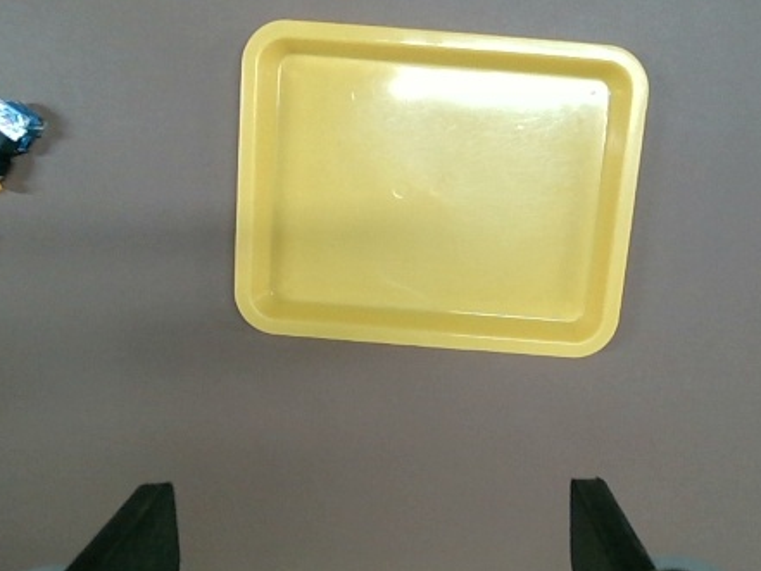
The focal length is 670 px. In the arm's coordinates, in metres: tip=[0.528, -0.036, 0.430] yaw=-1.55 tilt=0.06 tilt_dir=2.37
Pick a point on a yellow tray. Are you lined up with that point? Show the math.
Yellow tray: at (439, 188)
Going straight down, the gripper lands at: (421, 239)
Offset right in the picture ≈ 0.016 m
Offset up in the picture ≈ 0.045 m
Picture right, in the arm's axes = (cos(yaw), sin(yaw)) = (cos(-1.55), sin(-1.55)) = (0.021, -1.000)
Picture up, in the arm's axes = (-sin(yaw), cos(yaw)) = (1.000, 0.021)
Move = offset right * picture right + offset up * picture up = 0.016 * (0.021, -1.000) + 0.045 * (1.000, 0.021) = (0.045, -0.015) m
Goal = tip + move = (0.528, -0.036) + (0.045, -0.015) = (0.573, -0.051) m
Length of the move = sqrt(0.045^2 + (-0.015)^2) = 0.047 m
Lined up (within 0.02 m)? 0.047 >= 0.02, so no
